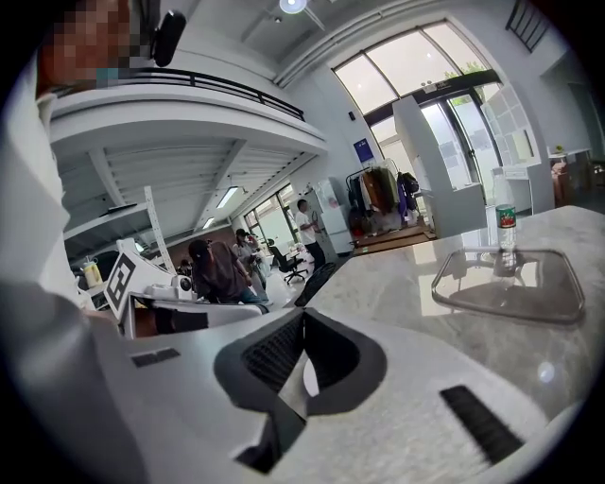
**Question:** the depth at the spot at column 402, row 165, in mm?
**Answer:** 2551 mm

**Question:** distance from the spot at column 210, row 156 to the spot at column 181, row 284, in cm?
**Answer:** 272.8 cm

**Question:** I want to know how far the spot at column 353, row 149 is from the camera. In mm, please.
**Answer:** 2721 mm

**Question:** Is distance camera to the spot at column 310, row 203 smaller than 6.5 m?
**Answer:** yes

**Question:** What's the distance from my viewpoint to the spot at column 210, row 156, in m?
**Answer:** 1.975 m

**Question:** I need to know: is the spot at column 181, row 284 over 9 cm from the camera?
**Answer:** yes

